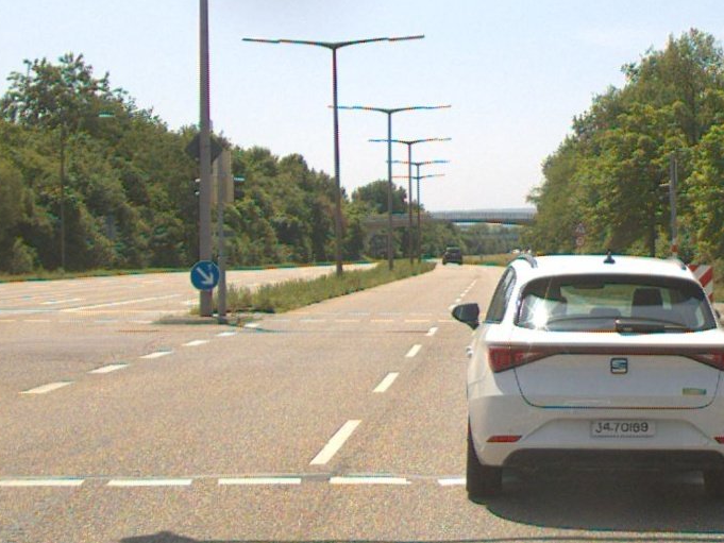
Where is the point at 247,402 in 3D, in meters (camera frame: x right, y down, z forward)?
(-1.11, 1.22, 17.14)

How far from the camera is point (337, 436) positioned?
14.0m

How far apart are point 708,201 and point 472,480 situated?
4926 centimetres

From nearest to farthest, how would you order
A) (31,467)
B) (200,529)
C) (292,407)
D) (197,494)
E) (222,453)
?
(200,529)
(197,494)
(31,467)
(222,453)
(292,407)

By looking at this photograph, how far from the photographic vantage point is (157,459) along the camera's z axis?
12671mm

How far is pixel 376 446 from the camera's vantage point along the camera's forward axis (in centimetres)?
1326

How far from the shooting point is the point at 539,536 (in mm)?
9206

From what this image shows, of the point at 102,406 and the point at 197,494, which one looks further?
the point at 102,406

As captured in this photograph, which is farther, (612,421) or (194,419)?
(194,419)

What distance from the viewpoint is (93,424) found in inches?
596

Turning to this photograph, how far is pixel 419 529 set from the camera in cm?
951

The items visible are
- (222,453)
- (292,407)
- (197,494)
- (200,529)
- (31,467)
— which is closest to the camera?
(200,529)

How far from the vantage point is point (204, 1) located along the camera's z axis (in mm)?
35671

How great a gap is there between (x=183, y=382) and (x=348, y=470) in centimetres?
790

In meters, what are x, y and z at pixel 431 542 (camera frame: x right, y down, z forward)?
(0.37, 1.36, 9.11)

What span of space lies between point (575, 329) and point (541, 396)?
1.41 feet

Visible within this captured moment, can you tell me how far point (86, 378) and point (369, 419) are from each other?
19.4 ft

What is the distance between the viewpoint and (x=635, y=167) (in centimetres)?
6603

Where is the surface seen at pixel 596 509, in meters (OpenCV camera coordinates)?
(1.37, 1.33, 10.01)

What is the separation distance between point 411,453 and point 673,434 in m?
3.74

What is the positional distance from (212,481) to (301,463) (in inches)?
39.4

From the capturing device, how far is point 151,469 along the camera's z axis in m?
12.0

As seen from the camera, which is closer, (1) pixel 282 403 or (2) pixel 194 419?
(2) pixel 194 419
